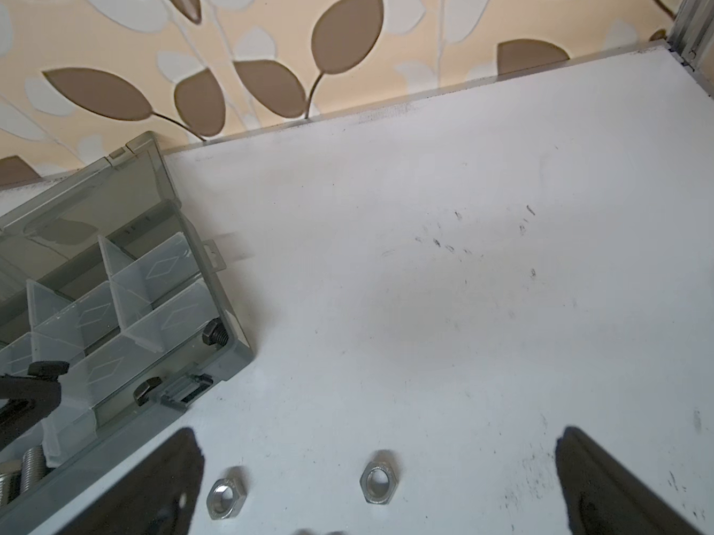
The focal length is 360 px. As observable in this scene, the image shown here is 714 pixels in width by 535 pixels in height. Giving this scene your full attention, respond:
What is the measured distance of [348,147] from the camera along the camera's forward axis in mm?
456

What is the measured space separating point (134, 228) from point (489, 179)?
0.392 meters

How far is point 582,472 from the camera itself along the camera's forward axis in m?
0.087

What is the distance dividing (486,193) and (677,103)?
0.243 metres

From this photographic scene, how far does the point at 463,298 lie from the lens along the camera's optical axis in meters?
0.326

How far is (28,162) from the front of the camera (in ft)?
1.873

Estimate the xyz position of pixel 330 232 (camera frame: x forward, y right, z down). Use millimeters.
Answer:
(397, -27, -38)

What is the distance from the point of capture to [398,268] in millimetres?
357

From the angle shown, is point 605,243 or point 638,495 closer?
point 638,495

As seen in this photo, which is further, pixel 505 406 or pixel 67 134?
pixel 67 134

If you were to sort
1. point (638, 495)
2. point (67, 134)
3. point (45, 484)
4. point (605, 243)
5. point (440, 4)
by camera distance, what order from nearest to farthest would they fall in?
point (638, 495), point (45, 484), point (605, 243), point (440, 4), point (67, 134)

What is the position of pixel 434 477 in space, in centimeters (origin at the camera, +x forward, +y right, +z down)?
(26.9, 5.7, 14.2)

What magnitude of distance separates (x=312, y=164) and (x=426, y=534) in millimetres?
371

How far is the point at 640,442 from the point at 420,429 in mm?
153

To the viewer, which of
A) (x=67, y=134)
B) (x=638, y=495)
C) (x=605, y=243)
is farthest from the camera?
(x=67, y=134)

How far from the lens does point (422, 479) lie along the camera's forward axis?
0.885 feet

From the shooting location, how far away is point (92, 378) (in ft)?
1.100

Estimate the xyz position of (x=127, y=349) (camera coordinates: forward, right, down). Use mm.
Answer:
(339, -205, 68)

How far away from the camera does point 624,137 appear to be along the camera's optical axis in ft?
1.217

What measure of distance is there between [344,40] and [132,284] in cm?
35.9

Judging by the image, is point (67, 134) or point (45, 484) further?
point (67, 134)

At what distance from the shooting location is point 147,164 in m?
0.524

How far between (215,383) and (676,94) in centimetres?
57.0
